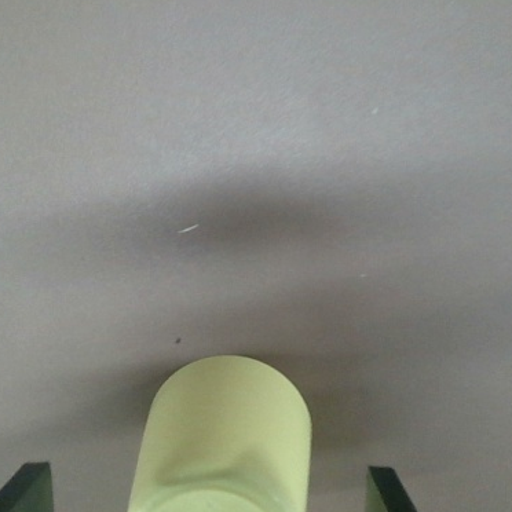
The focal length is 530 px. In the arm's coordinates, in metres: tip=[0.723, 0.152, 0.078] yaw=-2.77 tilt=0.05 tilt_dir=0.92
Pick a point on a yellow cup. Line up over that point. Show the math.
Yellow cup: at (220, 503)
Going straight down, the gripper lands at: (214, 478)
Offset right in the picture ≈ 0.003 m
Offset up in the picture ≈ -0.004 m
Picture right, in the arm's axes = (cos(yaw), sin(yaw)) = (cos(-2.77), sin(-2.77)) = (-0.932, -0.363)
Picture up, in the arm's axes = (-sin(yaw), cos(yaw)) = (0.363, -0.932)
Move = offset right × picture right + offset up × picture up = 0.003 × (-0.932, -0.363) + (-0.004) × (0.363, -0.932) = (-0.004, 0.003) m
New position = tip + move = (0.723, 0.152) + (-0.004, 0.003) = (0.719, 0.155) m
Distance to move = √((-0.004)² + 0.003²) = 0.005 m
Already lined up (within 0.02 m)? 0.005 < 0.02, so yes
